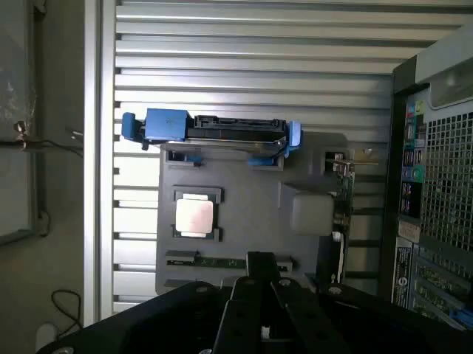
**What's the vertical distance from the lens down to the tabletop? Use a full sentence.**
The lens's height over the tabletop is 35.1 cm.

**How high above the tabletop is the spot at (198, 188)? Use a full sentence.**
Measured up from the tabletop, the spot at (198, 188) is at 2.1 cm.

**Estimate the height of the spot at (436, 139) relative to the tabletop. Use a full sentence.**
Relative to the tabletop, the height of the spot at (436, 139) is 7.7 cm.

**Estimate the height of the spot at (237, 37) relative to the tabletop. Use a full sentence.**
Measured up from the tabletop, the spot at (237, 37) is at 0.0 cm.

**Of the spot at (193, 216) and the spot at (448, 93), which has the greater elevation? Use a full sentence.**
Of the spot at (193, 216) and the spot at (448, 93), the spot at (448, 93) is higher.

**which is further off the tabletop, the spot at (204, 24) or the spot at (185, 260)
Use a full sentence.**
Of the spot at (204, 24) and the spot at (185, 260), the spot at (185, 260) is higher.

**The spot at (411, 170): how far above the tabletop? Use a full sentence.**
Measured up from the tabletop, the spot at (411, 170) is at 3.9 cm.

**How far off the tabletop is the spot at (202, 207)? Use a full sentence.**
Measured up from the tabletop, the spot at (202, 207) is at 2.4 cm.

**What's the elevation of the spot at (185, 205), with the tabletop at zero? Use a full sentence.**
Measured up from the tabletop, the spot at (185, 205) is at 2.4 cm.

